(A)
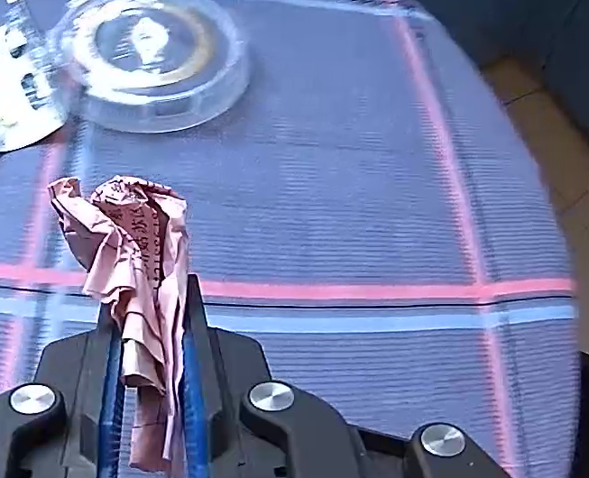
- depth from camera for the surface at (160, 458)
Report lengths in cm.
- Roughly 10.7 cm.
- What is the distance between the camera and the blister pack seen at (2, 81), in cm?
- I'd say 19.6 cm.
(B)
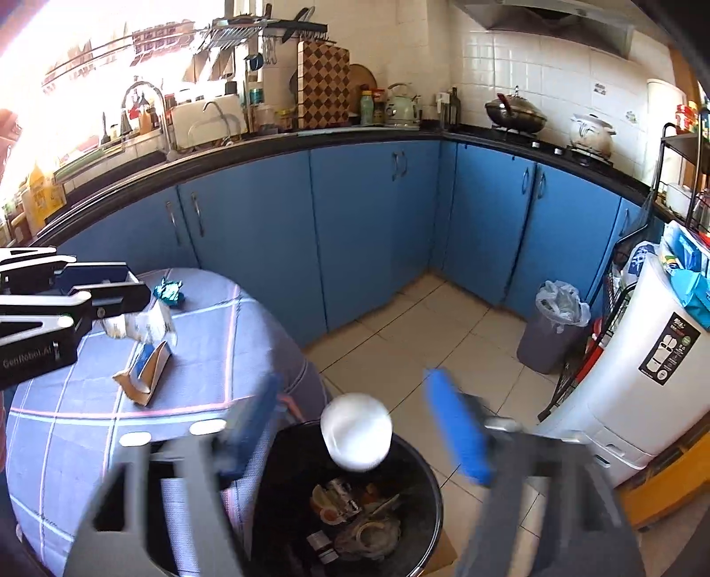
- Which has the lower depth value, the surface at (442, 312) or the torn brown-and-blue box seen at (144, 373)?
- The torn brown-and-blue box seen at (144, 373) is the nearer one.
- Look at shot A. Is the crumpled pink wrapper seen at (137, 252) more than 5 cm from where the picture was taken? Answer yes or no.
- Yes.
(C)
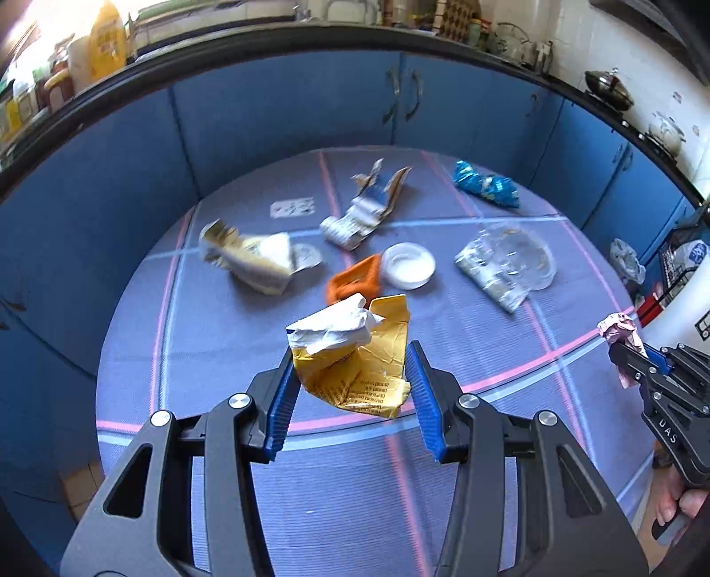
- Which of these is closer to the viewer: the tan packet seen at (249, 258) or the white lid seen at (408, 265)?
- The tan packet is nearer.
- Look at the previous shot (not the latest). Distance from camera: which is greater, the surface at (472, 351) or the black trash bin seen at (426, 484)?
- The more distant is the surface at (472, 351).
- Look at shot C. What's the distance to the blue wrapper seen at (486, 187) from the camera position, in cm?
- About 28.6 cm.
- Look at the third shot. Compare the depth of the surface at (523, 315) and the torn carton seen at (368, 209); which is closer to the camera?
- Closer: the surface at (523, 315)
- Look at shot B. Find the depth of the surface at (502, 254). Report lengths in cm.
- Somewhere near 109.3 cm.
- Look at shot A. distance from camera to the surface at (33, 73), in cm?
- It's roughly 20.2 cm from the lens.
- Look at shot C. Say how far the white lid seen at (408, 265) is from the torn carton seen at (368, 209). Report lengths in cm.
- I get 6.6 cm.
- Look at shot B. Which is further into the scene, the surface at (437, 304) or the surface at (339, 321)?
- The surface at (437, 304), I'd say.
